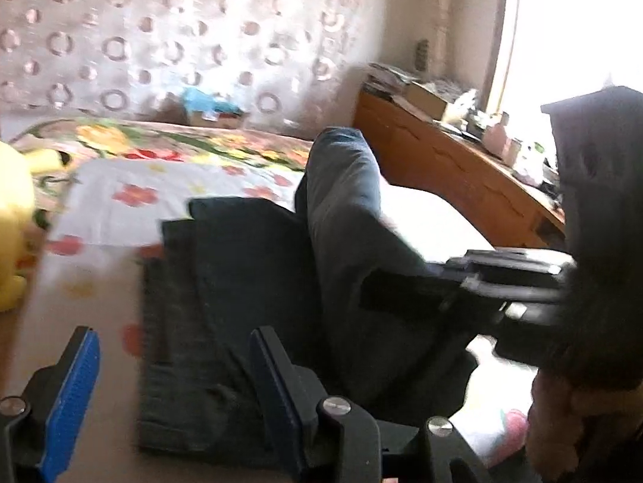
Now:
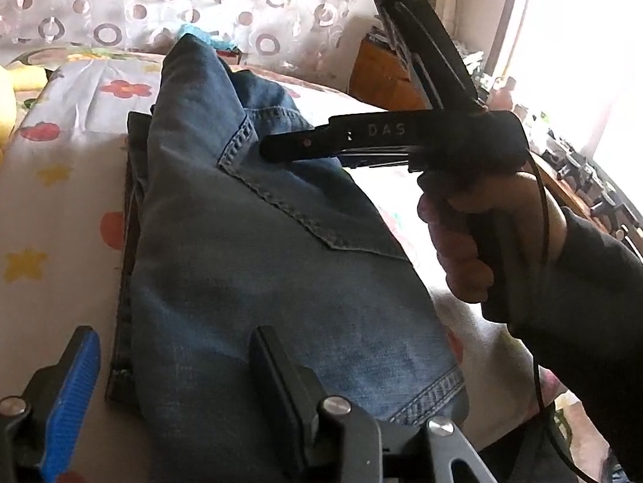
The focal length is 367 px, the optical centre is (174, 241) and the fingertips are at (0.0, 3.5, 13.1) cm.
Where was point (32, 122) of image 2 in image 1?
[57, 236]
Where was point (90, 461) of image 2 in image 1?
out of view
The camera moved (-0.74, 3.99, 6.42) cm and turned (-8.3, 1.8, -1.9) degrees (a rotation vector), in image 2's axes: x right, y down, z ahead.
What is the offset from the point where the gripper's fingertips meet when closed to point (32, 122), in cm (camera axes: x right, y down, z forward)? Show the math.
Same point in image 1: (57, 236)
Lens distortion: too large to triangulate
Estimated depth ~ 28.5 cm
Right of the camera ~ -12.2 cm
Down from the camera ~ -10.1 cm
Offset = (right, down, depth) - fingertips = (-12.2, -10.1, 28.5) - (0.0, 3.5, 13.1) = (-12.2, -13.6, 15.4) cm
Is that point where the fingertips would close? no
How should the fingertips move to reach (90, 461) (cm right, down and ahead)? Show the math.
Same point in image 1: out of view, so can't triangulate
Estimated depth ~ 11.7 cm
Right of the camera ~ -3.2 cm
Down from the camera ~ 8.2 cm
Offset = (right, down, depth) - fingertips = (-3.2, 8.2, 11.7) - (0.0, 3.5, 13.1) = (-3.2, 4.7, -1.4) cm
Is that point where the fingertips would close? no
